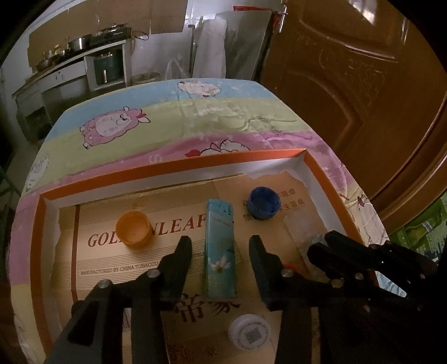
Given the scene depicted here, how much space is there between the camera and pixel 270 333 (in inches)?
3.87

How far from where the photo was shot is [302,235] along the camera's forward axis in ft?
0.491

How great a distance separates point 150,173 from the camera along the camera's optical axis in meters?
0.141

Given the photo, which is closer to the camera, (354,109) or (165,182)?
(165,182)

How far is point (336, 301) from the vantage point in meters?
0.053

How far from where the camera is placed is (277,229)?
0.151 m

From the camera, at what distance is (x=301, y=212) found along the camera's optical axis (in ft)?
0.536

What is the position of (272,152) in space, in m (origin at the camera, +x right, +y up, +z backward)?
(0.052, 0.045, -0.169)

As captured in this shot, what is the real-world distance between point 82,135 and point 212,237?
0.267 metres

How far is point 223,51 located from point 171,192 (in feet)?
4.107

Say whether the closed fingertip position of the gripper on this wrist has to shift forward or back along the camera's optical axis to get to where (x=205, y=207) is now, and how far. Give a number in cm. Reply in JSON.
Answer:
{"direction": "forward", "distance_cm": 2.3}

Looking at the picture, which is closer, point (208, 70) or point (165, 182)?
point (165, 182)

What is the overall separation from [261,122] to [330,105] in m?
0.428

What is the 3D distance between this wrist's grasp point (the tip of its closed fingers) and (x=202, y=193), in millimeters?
51

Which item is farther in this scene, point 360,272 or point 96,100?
point 96,100

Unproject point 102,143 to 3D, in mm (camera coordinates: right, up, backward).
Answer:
(-167, 74, -191)

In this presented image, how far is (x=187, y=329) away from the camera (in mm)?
93

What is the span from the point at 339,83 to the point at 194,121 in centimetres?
54.1

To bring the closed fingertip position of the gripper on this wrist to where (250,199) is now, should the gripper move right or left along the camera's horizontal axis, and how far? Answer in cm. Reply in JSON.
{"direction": "right", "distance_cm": 2.6}

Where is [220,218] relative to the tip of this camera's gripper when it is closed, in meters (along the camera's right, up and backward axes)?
(-0.001, 0.016, -0.005)

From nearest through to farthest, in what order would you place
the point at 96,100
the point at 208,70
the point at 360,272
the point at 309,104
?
1. the point at 360,272
2. the point at 96,100
3. the point at 309,104
4. the point at 208,70

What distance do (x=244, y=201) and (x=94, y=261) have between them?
15.1cm

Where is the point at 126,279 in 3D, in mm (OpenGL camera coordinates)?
(-74, -65, -107)

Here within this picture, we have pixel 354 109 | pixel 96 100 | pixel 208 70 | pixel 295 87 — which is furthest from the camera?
pixel 208 70

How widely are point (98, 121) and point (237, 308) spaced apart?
1.076 feet

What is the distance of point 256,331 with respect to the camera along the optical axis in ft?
0.292

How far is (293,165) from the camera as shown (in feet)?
0.621
